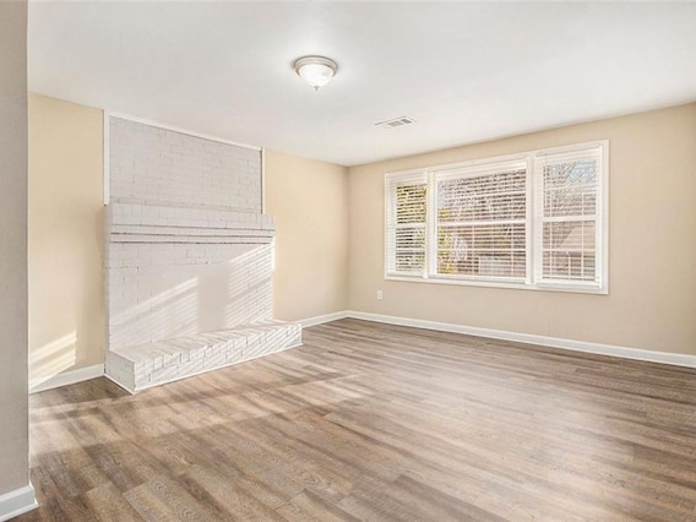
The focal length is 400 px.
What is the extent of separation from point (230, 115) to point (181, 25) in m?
1.62

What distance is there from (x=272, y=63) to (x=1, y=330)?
89.2 inches

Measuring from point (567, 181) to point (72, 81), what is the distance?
4.82 meters

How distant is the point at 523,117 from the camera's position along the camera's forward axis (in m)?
4.01

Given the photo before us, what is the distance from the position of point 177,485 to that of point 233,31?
258 centimetres

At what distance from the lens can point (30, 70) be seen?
2.99 m

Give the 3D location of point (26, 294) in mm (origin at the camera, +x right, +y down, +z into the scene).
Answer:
(-1460, 153, 1864)

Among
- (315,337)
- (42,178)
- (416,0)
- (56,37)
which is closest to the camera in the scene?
(416,0)

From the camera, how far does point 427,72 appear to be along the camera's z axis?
3.01m

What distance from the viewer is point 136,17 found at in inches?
92.3

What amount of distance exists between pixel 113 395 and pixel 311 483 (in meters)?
2.12

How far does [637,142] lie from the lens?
3889mm

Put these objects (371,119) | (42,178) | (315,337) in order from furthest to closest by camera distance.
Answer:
(315,337) > (371,119) > (42,178)

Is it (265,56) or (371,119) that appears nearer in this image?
(265,56)

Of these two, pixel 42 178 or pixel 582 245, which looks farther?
pixel 582 245

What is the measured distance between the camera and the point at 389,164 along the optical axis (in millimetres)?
6061

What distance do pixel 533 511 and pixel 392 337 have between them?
135 inches

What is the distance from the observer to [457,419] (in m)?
2.68

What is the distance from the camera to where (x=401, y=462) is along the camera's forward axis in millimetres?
2156

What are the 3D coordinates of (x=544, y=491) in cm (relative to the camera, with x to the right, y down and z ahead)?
(94, 111, 186)

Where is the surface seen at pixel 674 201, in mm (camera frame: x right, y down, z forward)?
(3164, -575, 3704)

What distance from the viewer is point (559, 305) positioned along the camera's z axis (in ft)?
14.6
